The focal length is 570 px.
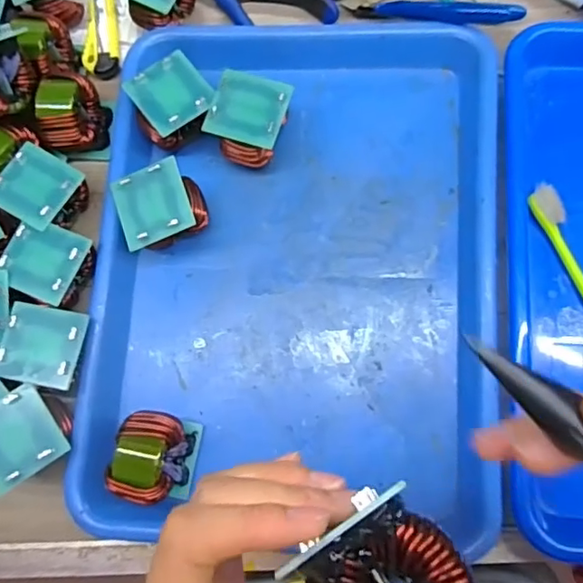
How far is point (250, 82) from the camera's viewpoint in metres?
0.357

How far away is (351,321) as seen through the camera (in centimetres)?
36.4

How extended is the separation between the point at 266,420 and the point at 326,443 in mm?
39

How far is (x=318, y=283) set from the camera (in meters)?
0.371

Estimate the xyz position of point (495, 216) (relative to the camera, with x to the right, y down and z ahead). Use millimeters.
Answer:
(121, -44, 337)

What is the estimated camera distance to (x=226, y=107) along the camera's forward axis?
0.353 meters

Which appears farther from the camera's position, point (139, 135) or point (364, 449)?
point (139, 135)

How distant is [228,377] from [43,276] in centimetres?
12.8

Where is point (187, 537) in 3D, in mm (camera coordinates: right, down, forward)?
(-28, 68, 156)

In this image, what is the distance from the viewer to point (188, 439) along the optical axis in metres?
0.347

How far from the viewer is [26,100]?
1.190 feet

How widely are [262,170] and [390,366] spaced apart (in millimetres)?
157

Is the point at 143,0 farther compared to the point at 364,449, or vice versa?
the point at 143,0

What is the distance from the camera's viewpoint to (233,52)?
1.310 ft

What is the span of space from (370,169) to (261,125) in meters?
0.081

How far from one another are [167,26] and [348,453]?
31.5 cm

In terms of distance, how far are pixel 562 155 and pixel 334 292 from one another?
179 millimetres

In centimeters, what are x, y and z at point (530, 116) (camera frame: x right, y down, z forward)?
(16.2, -11.8, 38.4)

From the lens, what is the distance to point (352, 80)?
0.392m

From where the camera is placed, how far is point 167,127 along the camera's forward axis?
0.352 metres
